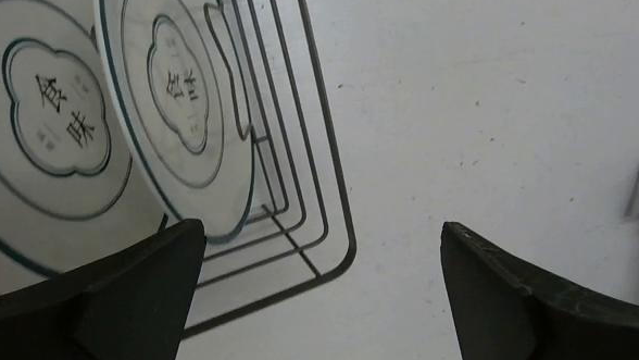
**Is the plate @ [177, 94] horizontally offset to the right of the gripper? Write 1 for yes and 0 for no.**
0

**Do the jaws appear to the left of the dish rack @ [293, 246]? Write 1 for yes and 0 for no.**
0

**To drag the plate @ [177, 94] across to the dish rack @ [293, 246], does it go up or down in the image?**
Down

